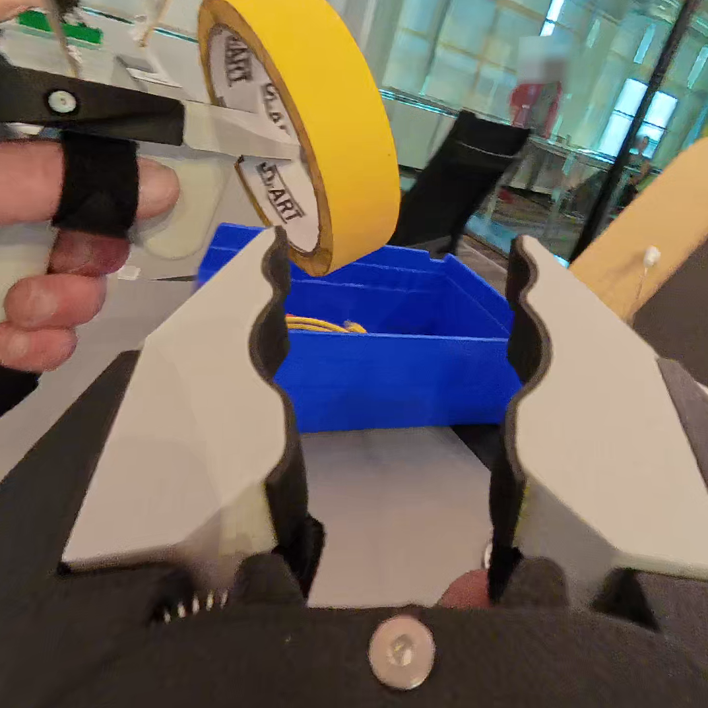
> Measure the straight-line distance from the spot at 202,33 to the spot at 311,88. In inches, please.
They're about 2.5 in apart.
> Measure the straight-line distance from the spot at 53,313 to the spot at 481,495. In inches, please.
They're about 13.4 in apart.
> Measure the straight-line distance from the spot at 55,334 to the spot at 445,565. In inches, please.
They're about 11.0 in apart.
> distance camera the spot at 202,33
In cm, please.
The spot at 202,33 sits about 17.3 cm away.
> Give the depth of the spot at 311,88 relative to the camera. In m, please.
0.139 m or so.
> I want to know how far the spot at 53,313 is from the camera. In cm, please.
The depth is 19.5 cm.
